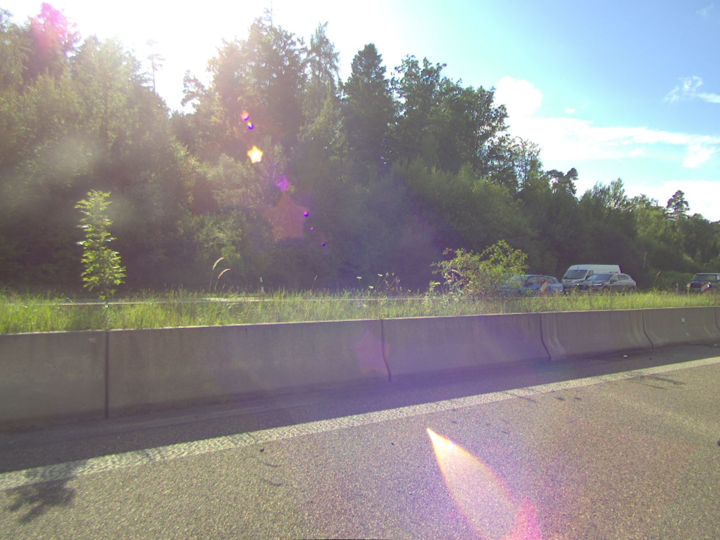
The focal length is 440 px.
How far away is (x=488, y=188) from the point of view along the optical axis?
37888mm

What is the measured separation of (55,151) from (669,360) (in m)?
24.8

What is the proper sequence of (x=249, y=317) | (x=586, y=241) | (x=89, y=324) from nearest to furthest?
(x=89, y=324)
(x=249, y=317)
(x=586, y=241)

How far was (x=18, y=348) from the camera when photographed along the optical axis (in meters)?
4.12

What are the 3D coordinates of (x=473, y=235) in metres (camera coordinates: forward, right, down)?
(35.09, 8.80, -2.59)

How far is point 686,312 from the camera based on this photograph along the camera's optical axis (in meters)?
11.3

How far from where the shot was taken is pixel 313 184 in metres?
33.2

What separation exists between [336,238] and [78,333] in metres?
27.3

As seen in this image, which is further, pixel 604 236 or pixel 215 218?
pixel 604 236

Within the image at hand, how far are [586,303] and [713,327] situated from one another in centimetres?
488

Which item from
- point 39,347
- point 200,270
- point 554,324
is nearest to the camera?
point 39,347

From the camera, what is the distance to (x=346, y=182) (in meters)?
33.5

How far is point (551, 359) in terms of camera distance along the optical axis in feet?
26.2

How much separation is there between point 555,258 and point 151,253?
3833 cm

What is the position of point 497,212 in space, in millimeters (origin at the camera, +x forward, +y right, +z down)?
(37445, 11389, -4620)

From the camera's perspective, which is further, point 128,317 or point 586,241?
point 586,241

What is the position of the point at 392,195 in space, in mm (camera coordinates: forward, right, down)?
(34728, 2480, -5567)

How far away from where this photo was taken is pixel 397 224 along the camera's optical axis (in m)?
34.8

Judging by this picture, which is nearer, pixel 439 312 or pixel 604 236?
pixel 439 312

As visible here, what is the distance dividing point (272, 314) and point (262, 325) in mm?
633

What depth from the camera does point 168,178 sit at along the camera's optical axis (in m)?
26.8

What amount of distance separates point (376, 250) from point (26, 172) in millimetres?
21516

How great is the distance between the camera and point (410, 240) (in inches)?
1241
